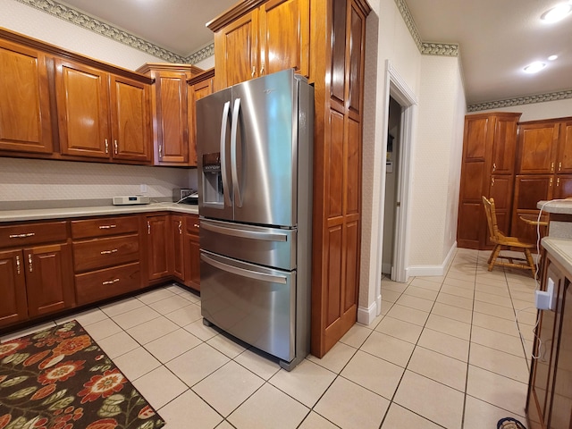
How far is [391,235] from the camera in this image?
3232mm

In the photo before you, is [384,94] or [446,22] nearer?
[384,94]

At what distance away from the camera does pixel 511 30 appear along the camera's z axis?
2730mm

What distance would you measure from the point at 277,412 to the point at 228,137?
1615 millimetres

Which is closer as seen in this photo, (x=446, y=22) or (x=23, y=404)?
(x=23, y=404)

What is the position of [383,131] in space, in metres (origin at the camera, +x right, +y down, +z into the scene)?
(0.83, -0.70, 2.13)

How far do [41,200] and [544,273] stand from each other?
3.82 meters

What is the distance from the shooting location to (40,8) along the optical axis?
242 centimetres

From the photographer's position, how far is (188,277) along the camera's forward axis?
268 centimetres

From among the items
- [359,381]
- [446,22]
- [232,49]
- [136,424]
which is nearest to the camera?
[136,424]

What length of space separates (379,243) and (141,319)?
7.24 ft

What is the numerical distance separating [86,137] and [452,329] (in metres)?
3.78

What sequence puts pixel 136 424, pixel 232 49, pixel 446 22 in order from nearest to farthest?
pixel 136 424 < pixel 232 49 < pixel 446 22

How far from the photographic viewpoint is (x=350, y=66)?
72.3 inches

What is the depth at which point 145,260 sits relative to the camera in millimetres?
2672

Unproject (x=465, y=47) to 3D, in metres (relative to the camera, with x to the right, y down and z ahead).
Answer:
(2.21, -2.06, 3.11)

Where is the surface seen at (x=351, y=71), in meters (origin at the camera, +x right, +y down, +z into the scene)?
(0.49, -1.06, 1.86)

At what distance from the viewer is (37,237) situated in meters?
2.01

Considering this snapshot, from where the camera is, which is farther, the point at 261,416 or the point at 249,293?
the point at 249,293

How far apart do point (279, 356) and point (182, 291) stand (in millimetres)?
1633

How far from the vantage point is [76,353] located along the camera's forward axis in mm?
1738

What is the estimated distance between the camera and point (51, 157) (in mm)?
2334

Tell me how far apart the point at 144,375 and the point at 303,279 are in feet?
3.74
